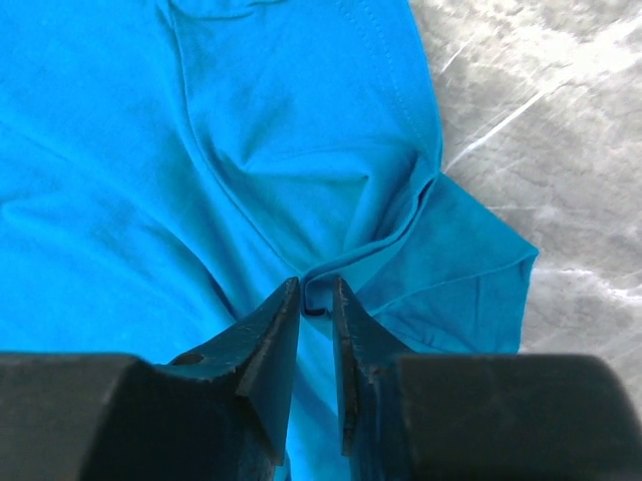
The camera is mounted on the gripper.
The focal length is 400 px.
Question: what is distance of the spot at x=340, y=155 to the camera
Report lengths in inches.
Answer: About 6.0 in.

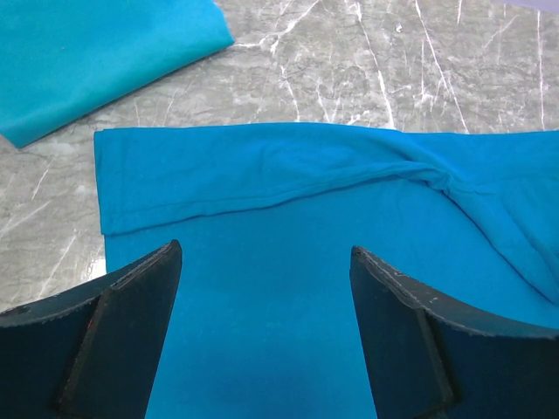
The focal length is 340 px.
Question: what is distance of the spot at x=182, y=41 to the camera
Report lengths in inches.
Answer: About 13.8 in.

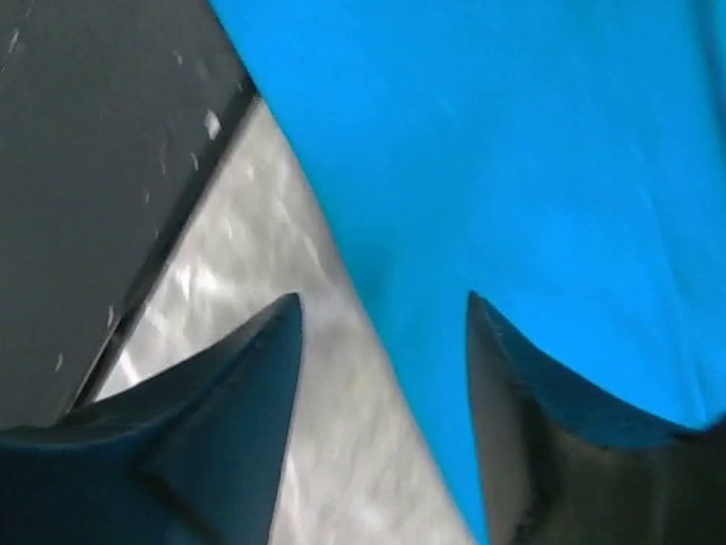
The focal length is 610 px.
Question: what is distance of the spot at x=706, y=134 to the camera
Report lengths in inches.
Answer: About 7.7 in.

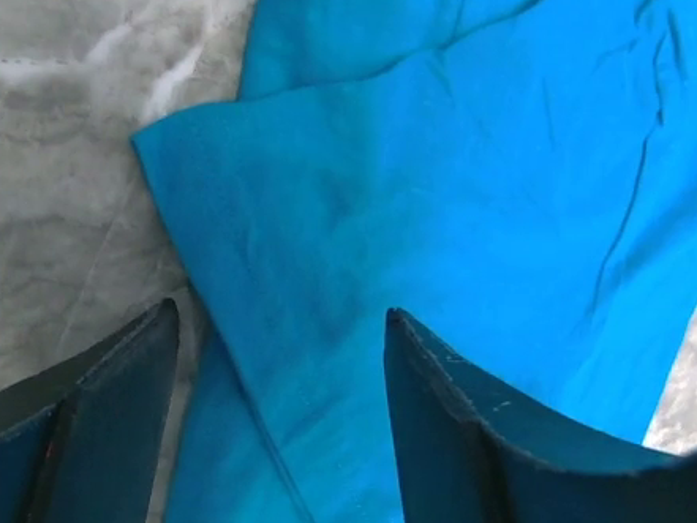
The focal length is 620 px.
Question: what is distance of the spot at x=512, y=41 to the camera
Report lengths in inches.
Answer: About 7.1 in.

